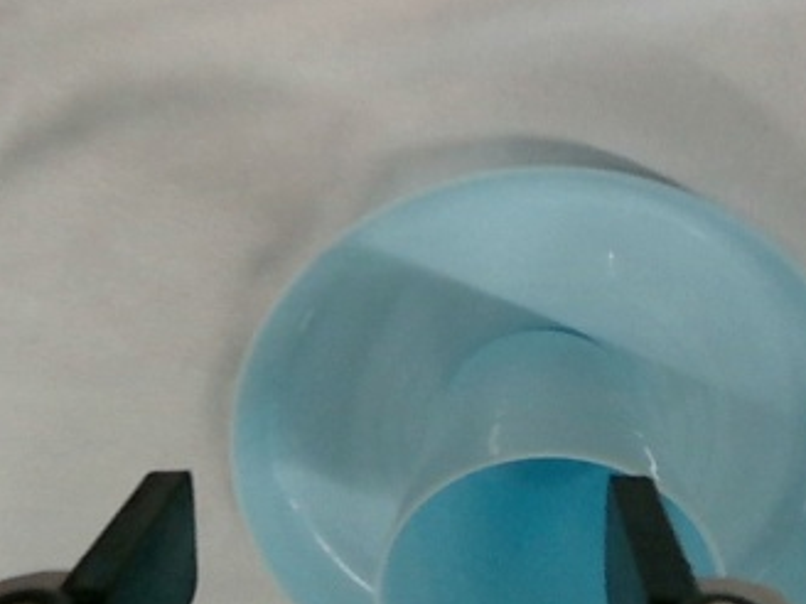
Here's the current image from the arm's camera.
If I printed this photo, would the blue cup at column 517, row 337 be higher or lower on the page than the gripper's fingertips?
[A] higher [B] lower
[A]
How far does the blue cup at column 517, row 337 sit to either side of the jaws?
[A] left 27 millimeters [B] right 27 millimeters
[B]
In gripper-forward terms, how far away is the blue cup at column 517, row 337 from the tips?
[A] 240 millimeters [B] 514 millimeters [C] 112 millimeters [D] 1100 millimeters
[C]
